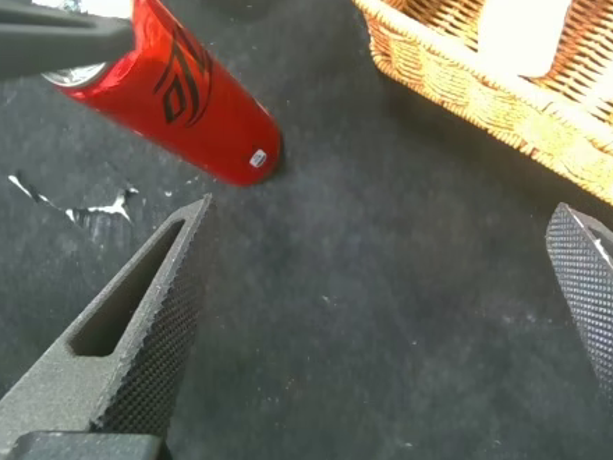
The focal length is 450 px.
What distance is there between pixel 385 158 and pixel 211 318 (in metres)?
0.154

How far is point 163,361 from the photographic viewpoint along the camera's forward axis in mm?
93

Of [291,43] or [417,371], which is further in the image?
[291,43]

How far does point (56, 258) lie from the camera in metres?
0.357

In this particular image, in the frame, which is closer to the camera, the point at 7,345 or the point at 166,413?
the point at 166,413

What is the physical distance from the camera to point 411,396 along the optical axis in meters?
0.248

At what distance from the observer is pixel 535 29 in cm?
22.5

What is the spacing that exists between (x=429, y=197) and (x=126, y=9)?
18.1 cm

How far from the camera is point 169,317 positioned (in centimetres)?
9.7

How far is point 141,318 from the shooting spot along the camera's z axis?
3.56 inches

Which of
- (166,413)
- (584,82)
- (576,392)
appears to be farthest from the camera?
(584,82)

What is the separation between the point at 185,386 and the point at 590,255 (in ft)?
0.872

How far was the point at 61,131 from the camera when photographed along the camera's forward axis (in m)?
0.384

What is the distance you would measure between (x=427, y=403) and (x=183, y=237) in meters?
0.190

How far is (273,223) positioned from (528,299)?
162mm

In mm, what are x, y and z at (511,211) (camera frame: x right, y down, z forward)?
(119, -11, 252)

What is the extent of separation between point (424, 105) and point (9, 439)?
0.885 feet

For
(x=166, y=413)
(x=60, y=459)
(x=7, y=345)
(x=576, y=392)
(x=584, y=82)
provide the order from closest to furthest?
(x=60, y=459)
(x=166, y=413)
(x=576, y=392)
(x=584, y=82)
(x=7, y=345)

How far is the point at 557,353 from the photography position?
8.94 inches

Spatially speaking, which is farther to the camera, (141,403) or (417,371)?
(417,371)

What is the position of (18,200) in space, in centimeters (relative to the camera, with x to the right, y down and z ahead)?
(-22.8, -2.4, 38.3)

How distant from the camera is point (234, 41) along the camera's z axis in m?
0.346

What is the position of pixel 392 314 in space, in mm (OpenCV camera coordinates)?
(51, 50, 262)
